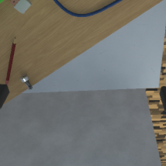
1. Q: distance between the pencil near (11,61) and the spot at (65,57)? Use a full sentence.
The distance from the pencil near (11,61) to the spot at (65,57) is 126 millimetres.
2. At what distance from the camera does the plug near (20,3) appear? Use a full sentence.
The distance from the camera to the plug near (20,3) comes out to 380 millimetres.
3. Check if the spot at (151,136) is closer to camera than the pencil near (11,61). (yes/no)
no
4. Camera distance of the spot at (49,84)? Use a full sentence.
The spot at (49,84) lies at roughly 534 millimetres from the camera.
5. How far does the camera sit from the spot at (97,58)? Use a full sentence.
The spot at (97,58) lies at roughly 460 millimetres from the camera.
6. What distance is the spot at (64,71) from the camera at? Use a full sentence.
The image puts the spot at (64,71) at a depth of 498 millimetres.
7. Checking: how far is the spot at (86,14) from my camera right now? Use a full sentence.
The range from the camera to the spot at (86,14) is 381 millimetres.
